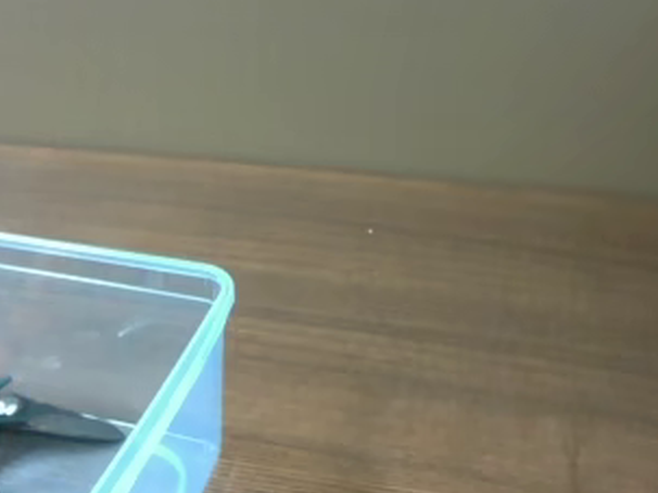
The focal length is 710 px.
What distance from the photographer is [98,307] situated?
334mm

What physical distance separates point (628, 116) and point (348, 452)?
392mm

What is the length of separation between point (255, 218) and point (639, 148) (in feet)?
1.085

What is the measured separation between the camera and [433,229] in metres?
0.552

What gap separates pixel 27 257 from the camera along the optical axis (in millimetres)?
332

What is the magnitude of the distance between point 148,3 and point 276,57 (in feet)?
0.395

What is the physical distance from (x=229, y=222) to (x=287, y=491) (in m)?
0.268

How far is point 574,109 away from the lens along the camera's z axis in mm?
585

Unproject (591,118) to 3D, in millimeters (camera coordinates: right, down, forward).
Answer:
(222, -109, 587)

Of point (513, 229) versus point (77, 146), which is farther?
point (77, 146)

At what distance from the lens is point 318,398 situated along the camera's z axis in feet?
1.270

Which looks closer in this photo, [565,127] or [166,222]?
[166,222]

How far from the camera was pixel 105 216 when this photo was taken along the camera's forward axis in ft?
1.846

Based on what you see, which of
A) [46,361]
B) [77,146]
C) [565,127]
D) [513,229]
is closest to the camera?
[46,361]

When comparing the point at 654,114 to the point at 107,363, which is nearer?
the point at 107,363

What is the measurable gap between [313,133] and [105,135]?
0.673 ft

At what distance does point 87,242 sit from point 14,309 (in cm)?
18.5

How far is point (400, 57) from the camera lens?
58.8 cm

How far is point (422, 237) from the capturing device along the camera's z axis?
541mm

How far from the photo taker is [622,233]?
1.801ft

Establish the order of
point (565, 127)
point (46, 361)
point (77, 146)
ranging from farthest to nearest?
point (77, 146) > point (565, 127) > point (46, 361)

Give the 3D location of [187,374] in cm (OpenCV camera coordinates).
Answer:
(-5.2, 4.7, 26.3)

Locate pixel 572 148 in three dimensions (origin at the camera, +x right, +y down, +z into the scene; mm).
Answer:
(211, -85, 603)
